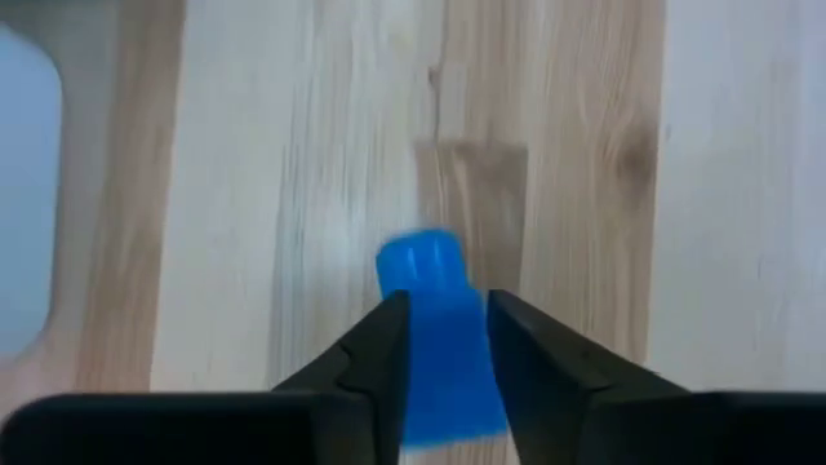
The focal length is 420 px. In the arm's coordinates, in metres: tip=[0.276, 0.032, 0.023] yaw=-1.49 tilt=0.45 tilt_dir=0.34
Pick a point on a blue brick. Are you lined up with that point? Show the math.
Blue brick: at (436, 328)
Going straight down, the gripper lands at: (455, 307)
Error right in the picture ≈ -0.005 m
Error up in the picture ≈ -0.006 m
Picture right, in the arm's axes = (cos(yaw), sin(yaw)) = (cos(-1.49), sin(-1.49)) = (0.081, -0.997)
Picture up, in the arm's axes = (-sin(yaw), cos(yaw)) = (0.997, 0.081)
Move = error right × picture right + error up × picture up = -0.005 × (0.081, -0.997) + (-0.006) × (0.997, 0.081) = (-0.006, 0.004) m
New position = tip + move = (0.276, 0.032) + (-0.006, 0.004) = (0.270, 0.036) m
Distance to move = √((-0.006)² + 0.004²) = 0.007 m
Lined up (within 0.02 m)? 0.007 < 0.02, so yes
